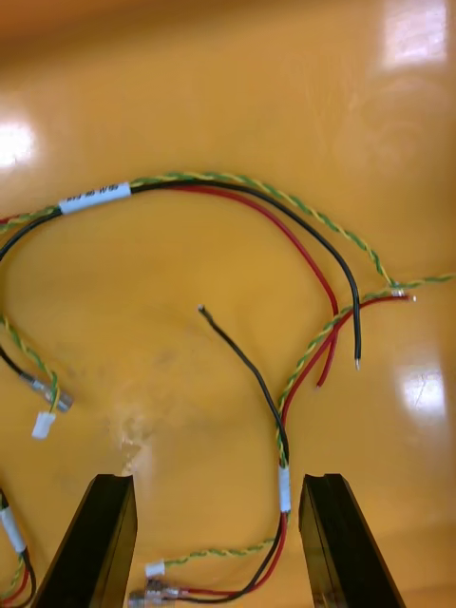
Operator: Which has the lower depth value, the surface at (x=110, y=301) or the surface at (x=141, y=88)? Answer in JSON.
Robot: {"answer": "surface at (x=141, y=88)"}
Operator: Less than 0.3 m between the lens and the surface at (x=14, y=305)? Answer in JSON.
Robot: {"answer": true}
Operator: I'd like the distance from the camera to the surface at (x=16, y=448). (Unit: m) Answer in JSON.
Robot: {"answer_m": 0.156}
Operator: Who's closer to the camera, the surface at (x=122, y=457) or the surface at (x=191, y=119)? Answer in JSON.
Robot: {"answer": "surface at (x=191, y=119)"}
Operator: Give me the range from the camera to the surface at (x=14, y=195). (Unit: m) Answer in JSON.
Robot: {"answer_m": 0.121}
